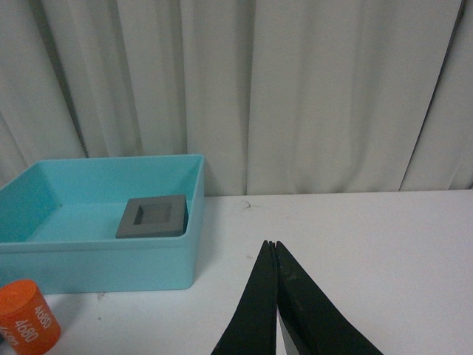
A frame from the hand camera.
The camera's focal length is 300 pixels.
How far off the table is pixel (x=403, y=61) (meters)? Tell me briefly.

Its height is 0.262 meters.

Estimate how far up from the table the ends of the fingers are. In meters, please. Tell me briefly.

The tips are 0.273 meters up.

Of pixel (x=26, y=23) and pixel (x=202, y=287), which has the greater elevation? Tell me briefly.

Pixel (x=26, y=23) is higher.

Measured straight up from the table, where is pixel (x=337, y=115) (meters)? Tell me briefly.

It's 0.170 meters up.

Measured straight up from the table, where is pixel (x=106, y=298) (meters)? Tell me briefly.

Its height is 0.000 meters.

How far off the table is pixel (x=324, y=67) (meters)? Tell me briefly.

Its height is 0.253 meters.

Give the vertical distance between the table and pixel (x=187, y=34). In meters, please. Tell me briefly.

Its height is 0.306 meters.

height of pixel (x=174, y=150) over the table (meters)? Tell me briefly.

It's 0.106 meters up.

